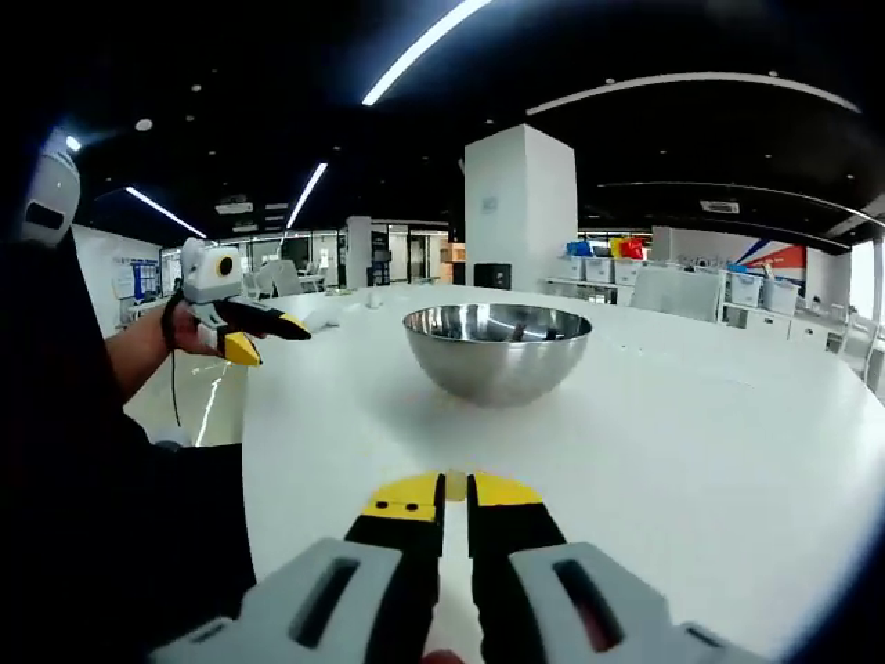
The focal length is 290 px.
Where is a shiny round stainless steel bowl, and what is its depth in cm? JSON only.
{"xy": [490, 353], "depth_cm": 22.3}
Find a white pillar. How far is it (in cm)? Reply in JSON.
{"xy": [520, 186], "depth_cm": 286.4}
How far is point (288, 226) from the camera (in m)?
5.626
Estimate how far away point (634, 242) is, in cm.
206.3
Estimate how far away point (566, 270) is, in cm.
277.5
